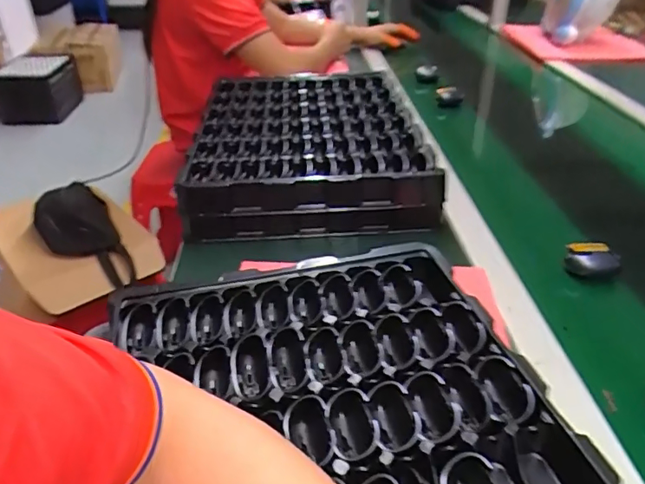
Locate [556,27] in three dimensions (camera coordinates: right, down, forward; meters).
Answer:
(0.628, -0.577, 1.423)

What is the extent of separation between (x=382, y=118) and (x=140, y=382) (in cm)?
59.9

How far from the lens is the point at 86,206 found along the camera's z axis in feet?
3.226

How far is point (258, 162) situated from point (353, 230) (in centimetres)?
14.8

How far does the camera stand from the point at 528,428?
0.377m

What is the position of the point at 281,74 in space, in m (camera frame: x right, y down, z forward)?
(-0.073, -0.296, 0.924)

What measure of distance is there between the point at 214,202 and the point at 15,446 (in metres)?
0.418

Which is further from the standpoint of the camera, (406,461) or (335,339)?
(335,339)

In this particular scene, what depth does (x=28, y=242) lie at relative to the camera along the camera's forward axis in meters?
0.981

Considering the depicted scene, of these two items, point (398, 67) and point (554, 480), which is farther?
point (398, 67)

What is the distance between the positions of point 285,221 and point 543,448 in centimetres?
36.5

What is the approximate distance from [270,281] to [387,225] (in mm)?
192

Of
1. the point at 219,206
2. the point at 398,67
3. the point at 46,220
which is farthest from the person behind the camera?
the point at 398,67

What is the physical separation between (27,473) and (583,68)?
4.058 feet

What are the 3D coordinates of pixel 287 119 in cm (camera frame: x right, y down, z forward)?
(-5.0, -17.5, 74.5)

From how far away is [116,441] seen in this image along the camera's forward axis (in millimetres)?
257

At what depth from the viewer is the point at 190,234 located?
0.642 meters

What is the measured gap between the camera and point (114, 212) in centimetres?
103.5

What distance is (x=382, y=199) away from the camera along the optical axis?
61.9cm

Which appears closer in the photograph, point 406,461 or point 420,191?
point 406,461

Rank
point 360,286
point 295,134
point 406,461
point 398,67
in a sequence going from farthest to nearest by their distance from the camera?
point 398,67
point 295,134
point 360,286
point 406,461

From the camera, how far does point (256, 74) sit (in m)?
0.868

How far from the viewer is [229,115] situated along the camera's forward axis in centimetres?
74.7
